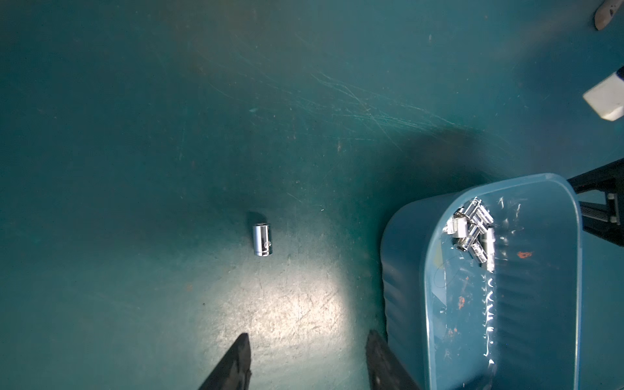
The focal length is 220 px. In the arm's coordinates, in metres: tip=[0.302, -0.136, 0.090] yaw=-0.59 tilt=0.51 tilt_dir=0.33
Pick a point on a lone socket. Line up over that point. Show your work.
Lone socket: at (262, 239)
Where the gripper would land: (278, 266)
Gap right in the image: about -0.012 m
Gap up in the image: about 0.022 m
Image right, in the arm's axes = (cos(yaw), sin(yaw)) = (cos(-0.59), sin(-0.59)) = (0.831, -0.556)
Image up, in the arm's axes = (-sin(yaw), cos(yaw)) = (0.556, 0.831)
Move = gap right * image right + gap up * image up = -0.012 * (0.831, -0.556) + 0.022 * (0.556, 0.831) = (0.002, 0.025) m
Target = tip + move = (0.302, -0.136) + (0.002, 0.025) = (0.304, -0.111) m
Length of the move = sqrt(0.002^2 + 0.025^2) = 0.025 m
Already lined up (within 0.02 m)? 0.025 >= 0.02, so no
